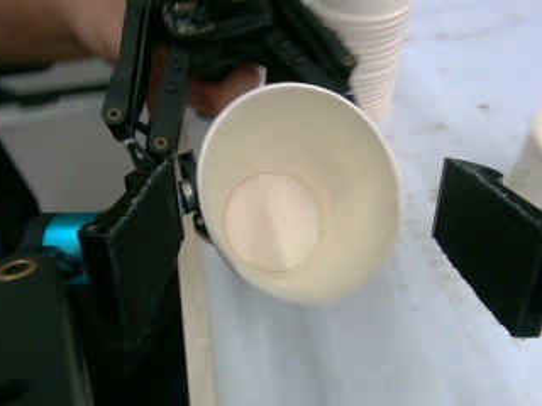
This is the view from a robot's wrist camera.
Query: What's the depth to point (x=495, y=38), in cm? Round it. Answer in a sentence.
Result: Seen from the camera, point (x=495, y=38) lies at a depth of 38 cm.
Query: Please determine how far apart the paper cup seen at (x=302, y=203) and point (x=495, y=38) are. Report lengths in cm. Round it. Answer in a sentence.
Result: The real-world distance between the paper cup seen at (x=302, y=203) and point (x=495, y=38) is approximately 36 cm.
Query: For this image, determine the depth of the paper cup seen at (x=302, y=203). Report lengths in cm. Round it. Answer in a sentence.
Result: The camera is separated from the paper cup seen at (x=302, y=203) by 17 cm.
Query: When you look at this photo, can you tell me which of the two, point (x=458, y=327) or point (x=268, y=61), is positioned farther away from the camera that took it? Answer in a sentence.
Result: Of point (x=458, y=327) and point (x=268, y=61), the one farther from the camera is point (x=458, y=327).
